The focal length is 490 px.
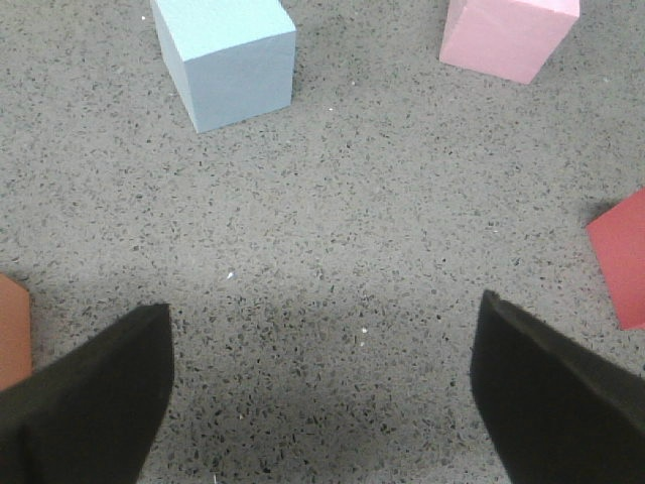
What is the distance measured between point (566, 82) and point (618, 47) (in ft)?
0.192

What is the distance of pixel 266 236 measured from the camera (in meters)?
0.268

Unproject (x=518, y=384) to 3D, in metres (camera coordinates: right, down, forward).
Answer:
(0.036, 0.030, 0.091)

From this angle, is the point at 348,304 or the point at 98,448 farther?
the point at 348,304

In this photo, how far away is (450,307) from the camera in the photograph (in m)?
0.263

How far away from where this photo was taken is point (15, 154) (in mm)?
271

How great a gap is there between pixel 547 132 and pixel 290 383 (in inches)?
8.82

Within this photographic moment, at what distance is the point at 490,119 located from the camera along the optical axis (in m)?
0.319

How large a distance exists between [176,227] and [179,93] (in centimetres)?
8.4

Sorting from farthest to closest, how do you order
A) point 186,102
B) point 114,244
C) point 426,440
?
point 186,102, point 114,244, point 426,440

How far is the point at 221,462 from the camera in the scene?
22.0 centimetres

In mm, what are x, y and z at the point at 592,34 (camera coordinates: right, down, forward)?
(195, -134, 362)

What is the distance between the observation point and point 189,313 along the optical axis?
246mm

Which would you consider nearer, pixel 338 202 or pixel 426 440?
pixel 426 440

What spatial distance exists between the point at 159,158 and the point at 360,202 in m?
0.116

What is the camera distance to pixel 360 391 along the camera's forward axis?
0.240m

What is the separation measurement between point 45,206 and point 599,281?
30.3 cm

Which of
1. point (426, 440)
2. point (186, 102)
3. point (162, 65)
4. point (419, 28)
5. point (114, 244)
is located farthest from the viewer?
point (419, 28)

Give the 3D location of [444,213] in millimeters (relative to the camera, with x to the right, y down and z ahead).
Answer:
(70, -4, 286)

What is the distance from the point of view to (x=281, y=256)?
264mm

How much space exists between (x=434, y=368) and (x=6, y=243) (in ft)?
0.734

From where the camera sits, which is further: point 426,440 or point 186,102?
point 186,102

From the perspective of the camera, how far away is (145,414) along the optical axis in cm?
9.5
